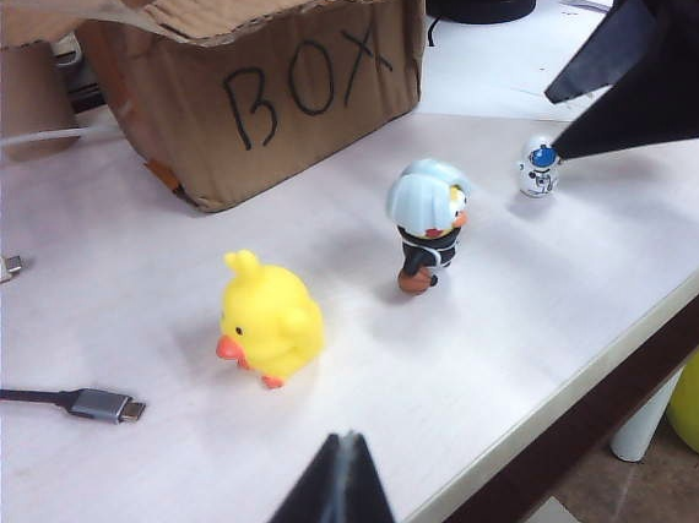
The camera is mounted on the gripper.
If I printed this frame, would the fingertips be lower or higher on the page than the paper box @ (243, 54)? lower
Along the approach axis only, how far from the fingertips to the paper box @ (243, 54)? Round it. around 10 in
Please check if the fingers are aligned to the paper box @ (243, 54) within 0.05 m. no
